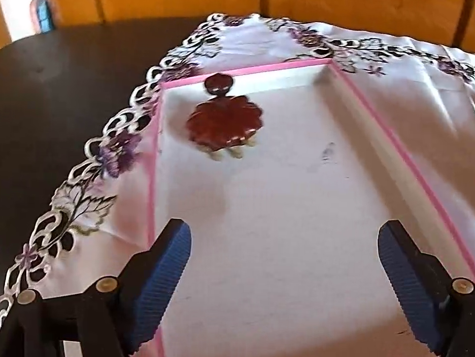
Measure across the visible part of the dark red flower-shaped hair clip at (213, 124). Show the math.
True span ≈ 5.6 cm
Edge pixels: (196, 145), (240, 95)
Span in the image = √((240 − 196)² + (145 − 95)²) = 67 px
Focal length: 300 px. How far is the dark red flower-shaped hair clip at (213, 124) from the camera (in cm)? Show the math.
Depth = focal length × true span / span in the image = 300 × 5.6 / 67 = 25.1 cm
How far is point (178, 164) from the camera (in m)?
0.24
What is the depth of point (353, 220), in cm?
20.8
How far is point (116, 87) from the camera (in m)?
0.34
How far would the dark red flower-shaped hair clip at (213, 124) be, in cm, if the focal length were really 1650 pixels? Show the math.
Depth = focal length × true span / span in the image = 1650 × 5.6 / 67 = 137.9 cm
